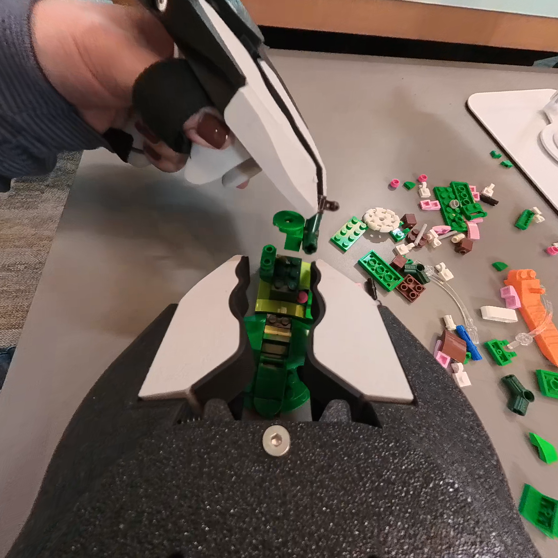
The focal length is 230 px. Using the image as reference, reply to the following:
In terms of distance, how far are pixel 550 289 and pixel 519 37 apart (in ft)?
1.199

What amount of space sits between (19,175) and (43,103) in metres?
0.063

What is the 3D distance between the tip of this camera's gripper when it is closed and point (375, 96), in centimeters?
26.7

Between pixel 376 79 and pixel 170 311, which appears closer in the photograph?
pixel 170 311

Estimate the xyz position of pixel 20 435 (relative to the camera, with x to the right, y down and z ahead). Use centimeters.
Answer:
(-13.3, 8.1, 12.1)

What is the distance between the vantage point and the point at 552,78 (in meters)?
0.330

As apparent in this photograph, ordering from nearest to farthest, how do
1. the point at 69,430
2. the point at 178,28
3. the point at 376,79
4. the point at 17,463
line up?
the point at 69,430, the point at 178,28, the point at 17,463, the point at 376,79

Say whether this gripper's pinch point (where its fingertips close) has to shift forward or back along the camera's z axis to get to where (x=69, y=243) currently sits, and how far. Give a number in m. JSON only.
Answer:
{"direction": "forward", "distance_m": 0.023}

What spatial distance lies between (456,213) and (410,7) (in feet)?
0.890

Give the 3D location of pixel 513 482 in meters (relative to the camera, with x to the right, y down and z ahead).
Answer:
(0.133, 0.115, 0.132)

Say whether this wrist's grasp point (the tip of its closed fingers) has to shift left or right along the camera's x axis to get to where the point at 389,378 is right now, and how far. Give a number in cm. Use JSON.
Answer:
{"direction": "right", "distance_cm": 3.1}

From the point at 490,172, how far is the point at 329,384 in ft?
0.976

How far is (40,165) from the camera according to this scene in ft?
0.494

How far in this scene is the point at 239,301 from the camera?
9.9 centimetres

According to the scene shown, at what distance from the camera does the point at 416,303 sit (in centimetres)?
17.2

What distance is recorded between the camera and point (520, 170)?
24.4cm

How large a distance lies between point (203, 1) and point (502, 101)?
379 mm

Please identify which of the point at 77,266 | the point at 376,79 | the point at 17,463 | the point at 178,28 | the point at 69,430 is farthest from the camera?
the point at 376,79

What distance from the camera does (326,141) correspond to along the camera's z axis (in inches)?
9.25

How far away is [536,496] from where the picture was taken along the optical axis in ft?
0.418

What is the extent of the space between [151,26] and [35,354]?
7.25 inches

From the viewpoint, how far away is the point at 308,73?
28.1 cm

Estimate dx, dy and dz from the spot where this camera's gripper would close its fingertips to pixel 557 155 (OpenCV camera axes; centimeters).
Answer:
(29.1, -11.9, 10.2)

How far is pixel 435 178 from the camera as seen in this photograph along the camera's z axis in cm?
22.8

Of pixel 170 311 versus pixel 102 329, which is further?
pixel 102 329

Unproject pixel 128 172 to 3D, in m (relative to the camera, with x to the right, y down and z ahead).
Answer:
(-0.127, -0.089, 0.196)

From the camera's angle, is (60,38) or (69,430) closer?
(69,430)
